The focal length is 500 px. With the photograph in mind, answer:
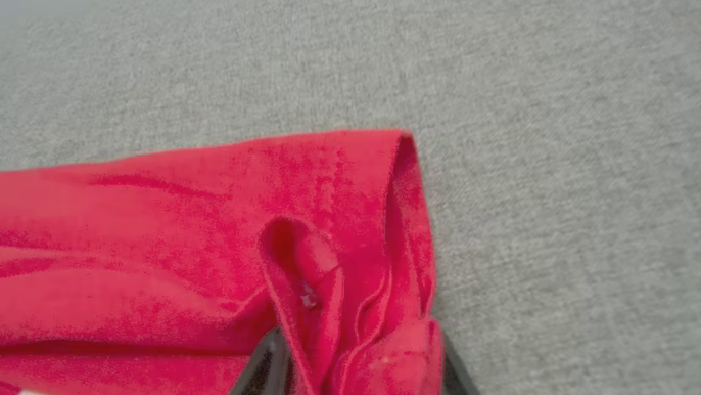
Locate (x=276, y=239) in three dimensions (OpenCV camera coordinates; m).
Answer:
(-0.016, 0.009, 0.109)

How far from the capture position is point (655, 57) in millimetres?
136

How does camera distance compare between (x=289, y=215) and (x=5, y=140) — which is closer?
(x=289, y=215)

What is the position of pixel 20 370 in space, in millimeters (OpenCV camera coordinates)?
(-72, 37, 103)

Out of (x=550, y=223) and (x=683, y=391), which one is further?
(x=550, y=223)

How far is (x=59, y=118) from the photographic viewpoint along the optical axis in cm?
19.4

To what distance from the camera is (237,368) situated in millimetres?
98

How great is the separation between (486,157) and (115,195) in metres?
0.094

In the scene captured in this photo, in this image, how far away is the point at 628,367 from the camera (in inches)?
3.29

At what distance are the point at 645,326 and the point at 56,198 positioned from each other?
139 millimetres

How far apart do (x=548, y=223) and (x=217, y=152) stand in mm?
81

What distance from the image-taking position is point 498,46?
155mm

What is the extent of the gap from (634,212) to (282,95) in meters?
0.106

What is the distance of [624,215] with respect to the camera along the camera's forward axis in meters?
0.105

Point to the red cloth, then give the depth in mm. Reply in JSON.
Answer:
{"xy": [0, 275], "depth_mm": 119}

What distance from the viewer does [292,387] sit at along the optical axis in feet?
0.290

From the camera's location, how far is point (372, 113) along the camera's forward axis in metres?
0.149
